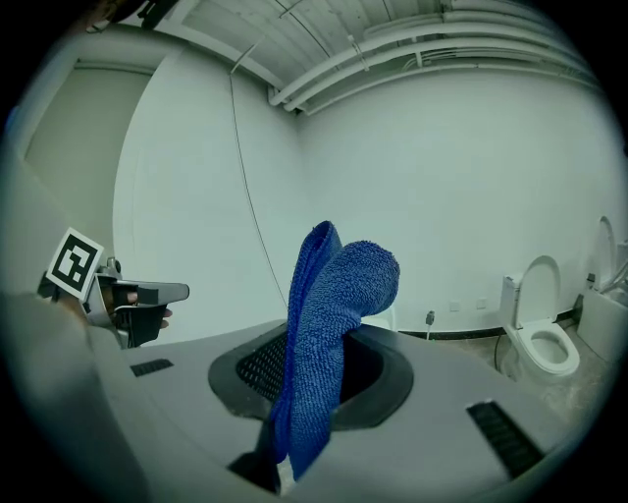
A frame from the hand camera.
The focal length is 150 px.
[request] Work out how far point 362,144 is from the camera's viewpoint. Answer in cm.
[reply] 116.8 centimetres
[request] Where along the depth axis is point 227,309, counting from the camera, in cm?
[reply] 72.6 centimetres
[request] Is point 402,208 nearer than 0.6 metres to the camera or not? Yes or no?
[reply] no
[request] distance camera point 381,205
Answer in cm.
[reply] 118.6 centimetres
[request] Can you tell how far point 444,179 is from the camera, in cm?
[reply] 86.3 centimetres
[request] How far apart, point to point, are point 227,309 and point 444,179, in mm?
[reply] 1747 millimetres
